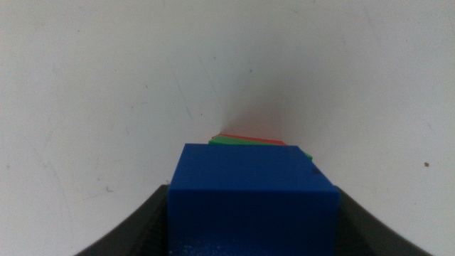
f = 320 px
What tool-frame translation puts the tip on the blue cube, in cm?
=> 0.3cm to the right; 1.0cm up; 0.3cm back
